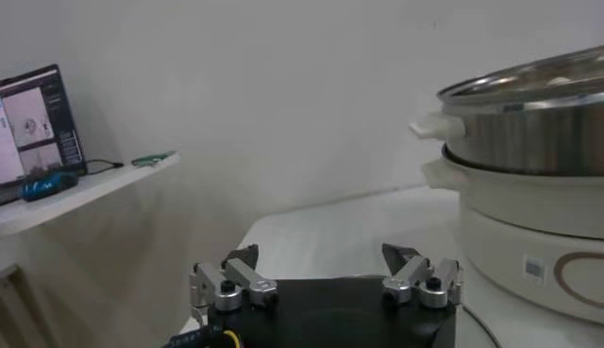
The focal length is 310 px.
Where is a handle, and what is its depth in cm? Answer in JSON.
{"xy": [441, 126], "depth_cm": 32.0}
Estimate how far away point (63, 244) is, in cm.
94.5
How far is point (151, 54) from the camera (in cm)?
73.0
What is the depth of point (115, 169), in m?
0.659
